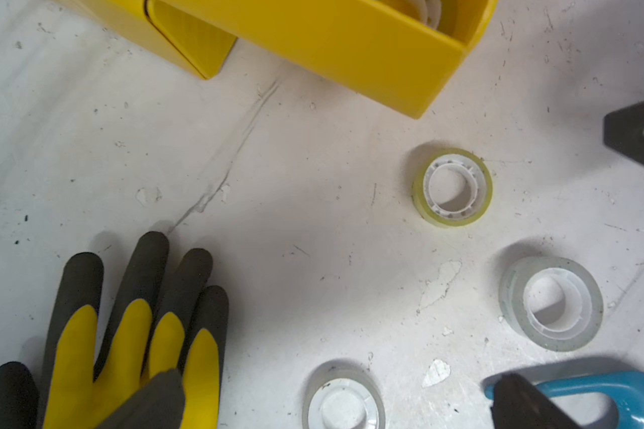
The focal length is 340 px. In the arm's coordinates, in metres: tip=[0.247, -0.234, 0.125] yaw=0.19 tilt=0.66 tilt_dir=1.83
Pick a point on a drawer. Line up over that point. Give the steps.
Drawer: pixel (311, 18)
Going straight down, the gripper lands at: (352, 328)
Error right in the image ≈ -0.009 m
Error up in the image ≈ 0.103 m
Image right, in the arm's axes = (cos(yaw), sin(yaw)) = (cos(0.19), sin(0.19)) = (0.982, 0.189)
Image up, in the arm's axes = (-sin(yaw), cos(yaw)) = (-0.189, 0.982)
Move = error right * image right + error up * image up = -0.009 * (0.982, 0.189) + 0.103 * (-0.189, 0.982) = (-0.028, 0.099) m
Goal = tip + move = (0.247, -0.234) + (-0.028, 0.099) = (0.219, -0.135) m
Distance to move = sqrt((-0.028)^2 + 0.099^2) = 0.103 m
Lined up before moving (within 0.02 m)? 0.103 >= 0.02, so no
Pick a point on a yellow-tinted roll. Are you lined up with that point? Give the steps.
Yellow-tinted roll: pixel (452, 186)
Going straight down, the gripper lands at: (352, 328)
Error right in the image ≈ 0.062 m
Error up in the image ≈ 0.079 m
Image right, in the arm's axes = (cos(yaw), sin(yaw)) = (cos(0.19), sin(0.19)) = (0.982, 0.189)
Image up, in the arm's axes = (-sin(yaw), cos(yaw)) = (-0.189, 0.982)
Move = error right * image right + error up * image up = 0.062 * (0.982, 0.189) + 0.079 * (-0.189, 0.982) = (0.046, 0.089) m
Goal = tip + move = (0.247, -0.234) + (0.046, 0.089) = (0.293, -0.145) m
Distance to move = sqrt(0.046^2 + 0.089^2) = 0.100 m
Lined up (within 0.02 m)? 0.100 >= 0.02, so no
